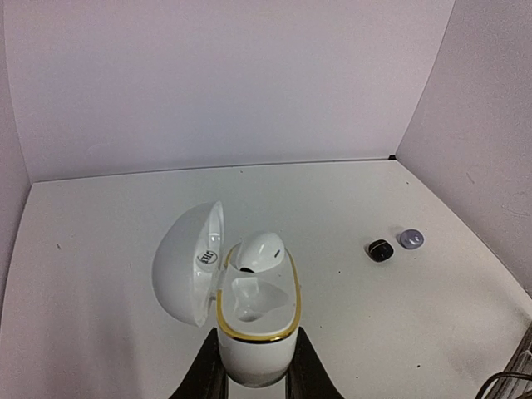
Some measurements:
Input: Placing a thin print of this photo face up on a lightbox and looking down, which side would the lid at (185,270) appear on: right or left?
Output: left
Input: Sweeping sideways from the photo's centre, which direction gets you to the edge without ever passing the lid, right or left?
Output: right
